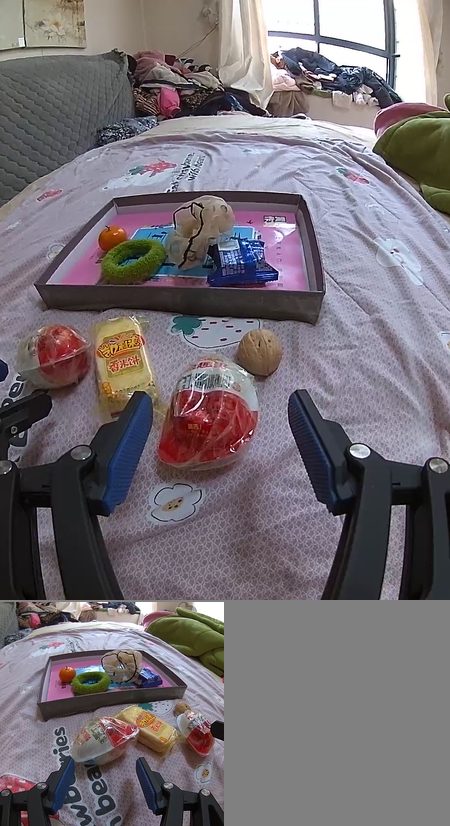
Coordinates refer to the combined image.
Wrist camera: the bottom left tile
Q: Say whether the yellow wafer pack seen at (153,731) is located less than 30 cm from the camera that shot this. Reply YES or NO.
A: YES
Q: Say whether the surface at (48,742) is located less than 30 cm from the camera that shot this. Reply YES or NO.
A: YES
Q: Say whether the blue packet seen at (150,679) is located less than 50 cm from the camera that shot this. Reply YES or NO.
A: YES
Q: Say whether the shallow grey tray seen at (113,702) is located less than 10 cm from the camera that shot this. Reply YES or NO.
A: NO
